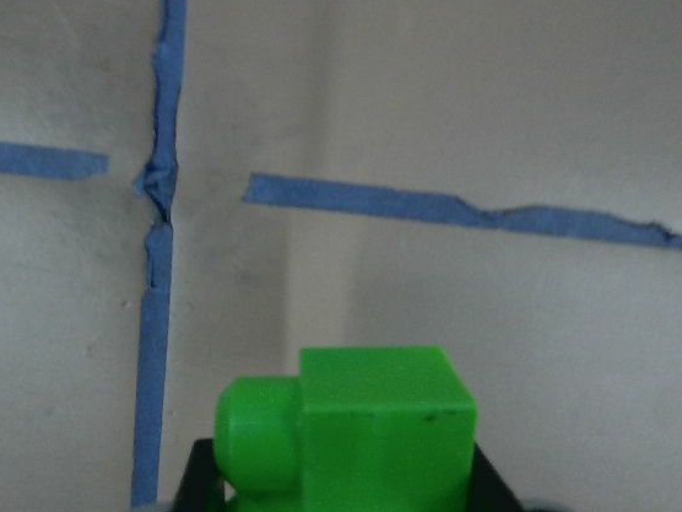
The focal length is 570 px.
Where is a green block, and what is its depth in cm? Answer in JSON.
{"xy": [345, 458], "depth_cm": 12.6}
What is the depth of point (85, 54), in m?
0.176
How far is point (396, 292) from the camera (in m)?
0.203
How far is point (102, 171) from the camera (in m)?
0.187
